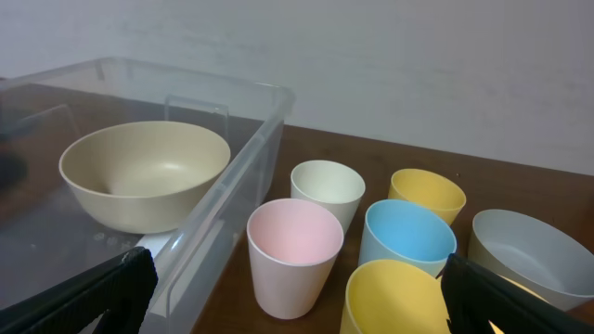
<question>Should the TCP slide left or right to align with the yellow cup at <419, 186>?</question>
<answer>Hmm, right.</answer>
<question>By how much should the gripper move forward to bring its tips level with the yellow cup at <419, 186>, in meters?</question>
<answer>It's 0.239 m.</answer>
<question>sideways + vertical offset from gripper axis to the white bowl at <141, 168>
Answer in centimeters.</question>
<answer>The alignment correction needed for the white bowl at <141, 168> in the tool frame is 19.4 cm to the left and 8.8 cm down.</answer>
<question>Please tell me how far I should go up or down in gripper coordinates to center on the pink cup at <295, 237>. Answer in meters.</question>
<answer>In gripper coordinates, the vertical correction needed to align with the pink cup at <295, 237> is 0.108 m down.</answer>
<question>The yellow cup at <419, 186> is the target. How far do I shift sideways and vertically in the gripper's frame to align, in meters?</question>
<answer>Move the gripper 0.145 m to the right and 0.097 m down.</answer>
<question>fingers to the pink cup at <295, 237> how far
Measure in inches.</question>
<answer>approx 7.5 in</answer>
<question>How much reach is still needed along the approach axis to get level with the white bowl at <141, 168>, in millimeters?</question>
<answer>Estimated 269 mm.</answer>
